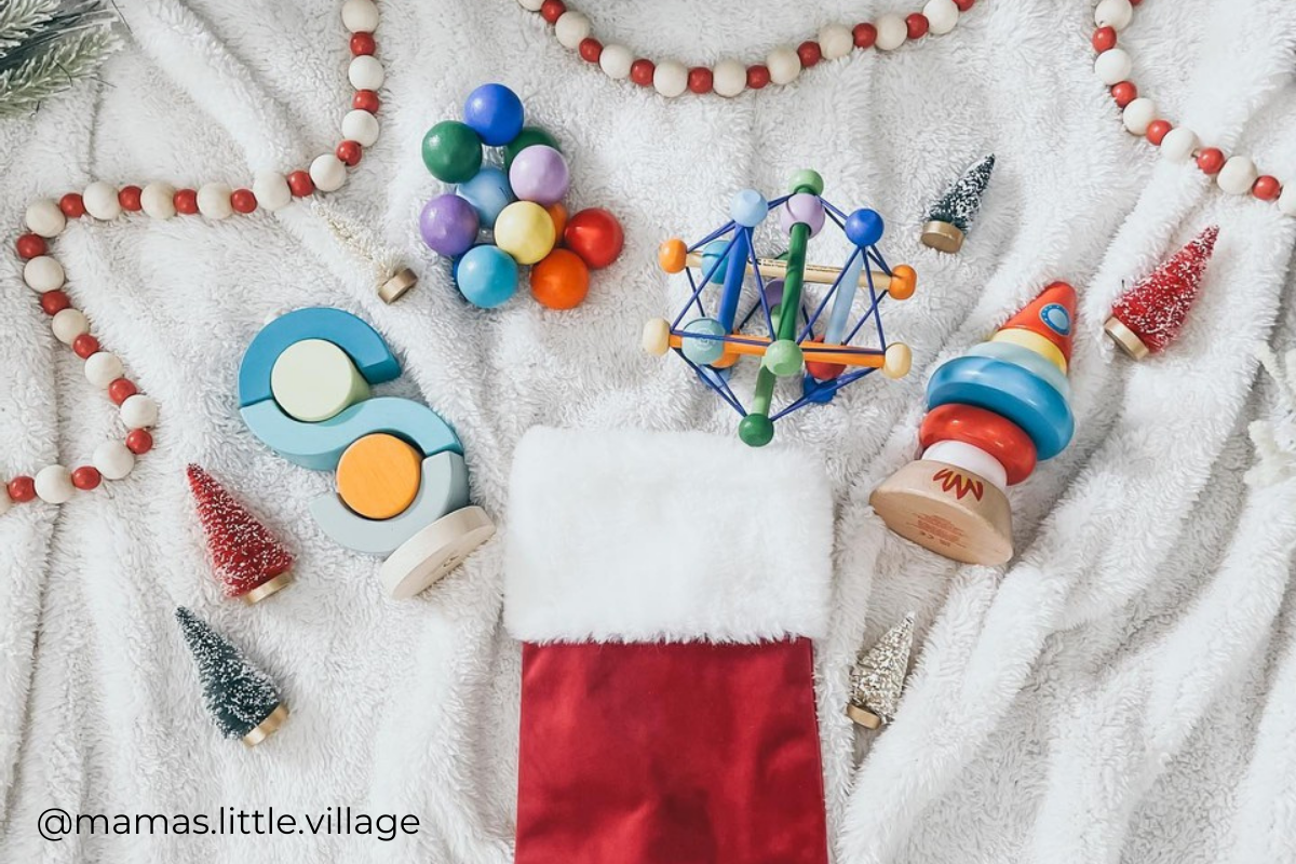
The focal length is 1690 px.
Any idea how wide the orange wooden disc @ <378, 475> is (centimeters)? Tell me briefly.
4.6 cm wide.
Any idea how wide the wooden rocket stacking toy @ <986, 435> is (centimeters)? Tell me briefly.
6.9 cm wide.
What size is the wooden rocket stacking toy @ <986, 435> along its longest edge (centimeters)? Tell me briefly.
I make the wooden rocket stacking toy @ <986, 435> about 15.8 cm.
